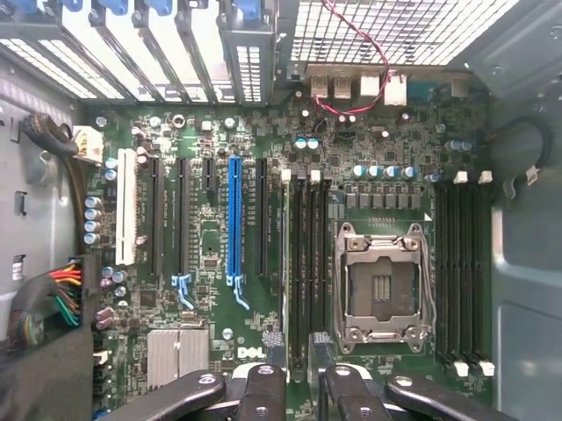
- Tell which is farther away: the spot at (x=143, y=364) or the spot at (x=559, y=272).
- The spot at (x=143, y=364)
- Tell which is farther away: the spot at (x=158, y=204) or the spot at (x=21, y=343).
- The spot at (x=158, y=204)
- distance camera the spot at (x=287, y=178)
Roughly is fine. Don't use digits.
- Twenty-six centimetres
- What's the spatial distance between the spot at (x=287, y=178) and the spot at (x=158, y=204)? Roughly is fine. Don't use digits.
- Ten centimetres
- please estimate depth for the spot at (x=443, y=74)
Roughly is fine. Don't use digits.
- Twenty-six centimetres
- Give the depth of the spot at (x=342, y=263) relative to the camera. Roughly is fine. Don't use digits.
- Twenty-seven centimetres
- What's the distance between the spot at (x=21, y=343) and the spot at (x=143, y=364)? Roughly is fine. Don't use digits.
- Nine centimetres
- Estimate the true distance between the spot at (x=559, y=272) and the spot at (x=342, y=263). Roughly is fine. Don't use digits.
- Fourteen centimetres
